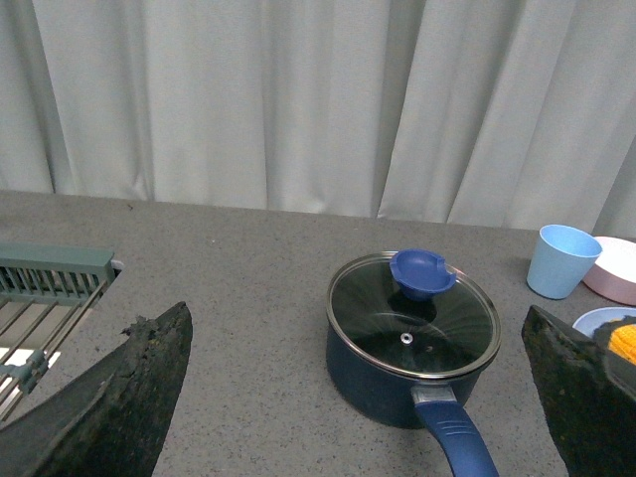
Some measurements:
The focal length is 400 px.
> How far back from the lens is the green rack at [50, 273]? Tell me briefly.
The green rack at [50, 273] is at a depth of 57.9 centimetres.
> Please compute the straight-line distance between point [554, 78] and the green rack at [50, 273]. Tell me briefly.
The estimated distance from the green rack at [50, 273] to point [554, 78] is 79.7 centimetres.
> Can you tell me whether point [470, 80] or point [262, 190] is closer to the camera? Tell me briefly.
Of point [470, 80] and point [262, 190], the one in front from the camera's view is point [470, 80].
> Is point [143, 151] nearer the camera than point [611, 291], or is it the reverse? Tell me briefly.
In the comparison between point [143, 151] and point [611, 291], the closer to the camera is point [611, 291].
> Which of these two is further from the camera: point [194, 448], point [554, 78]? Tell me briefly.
Checking point [194, 448] against point [554, 78], the farther from the camera turns out to be point [554, 78].
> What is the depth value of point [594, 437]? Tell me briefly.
Measured from the camera, point [594, 437] is 7.6 centimetres away.
